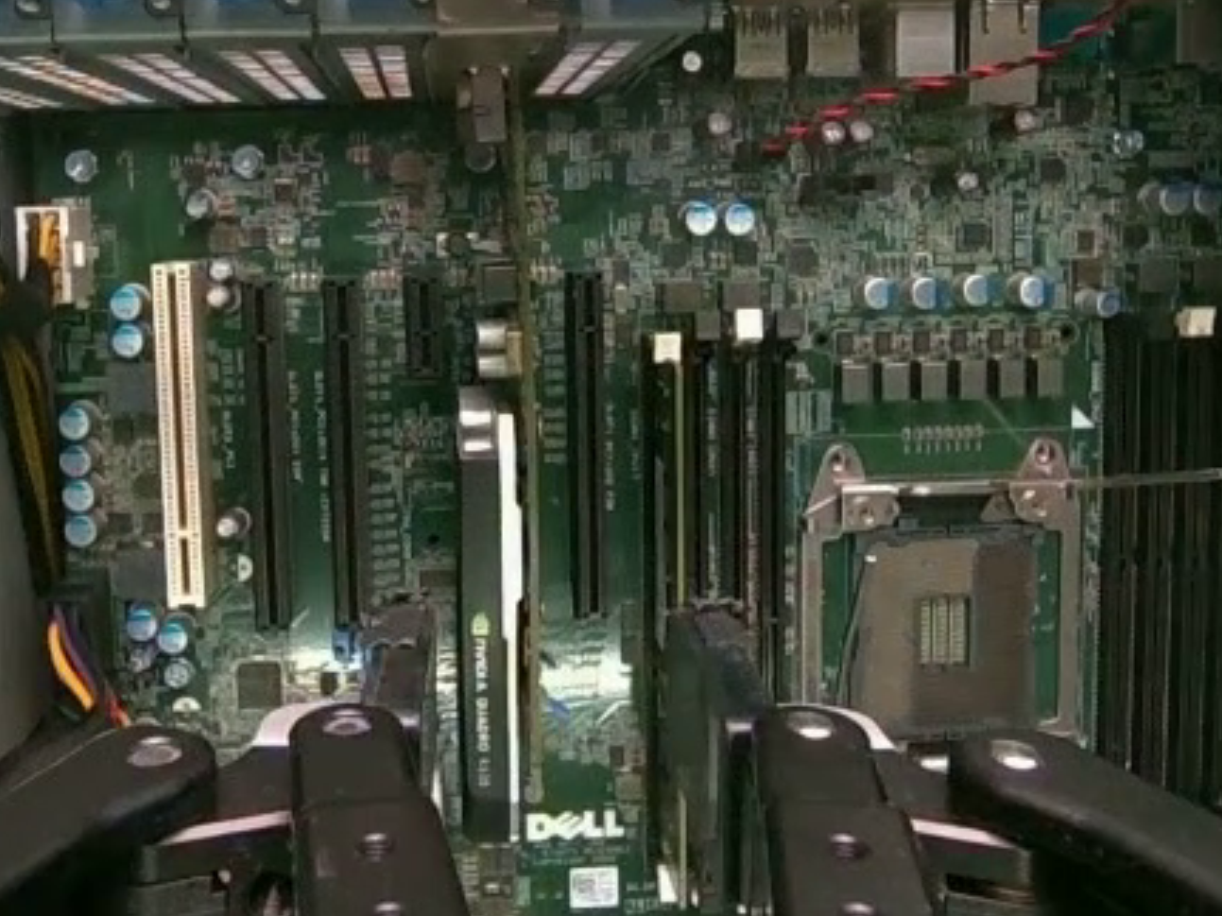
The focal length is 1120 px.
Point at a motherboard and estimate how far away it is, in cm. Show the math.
Pixel: (335, 455)
Edges: (66, 530), (1134, 441)
Span in pixels = √((1134 − 66)² + (530 − 441)²) = 1072 px
Physical span ≈ 27.8 cm
Depth = focal length × physical span / span in pixels = 1120 × 27.8 / 1072 = 29.0 cm
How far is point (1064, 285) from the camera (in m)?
0.294
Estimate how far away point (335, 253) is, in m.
0.285
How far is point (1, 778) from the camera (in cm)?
23.0
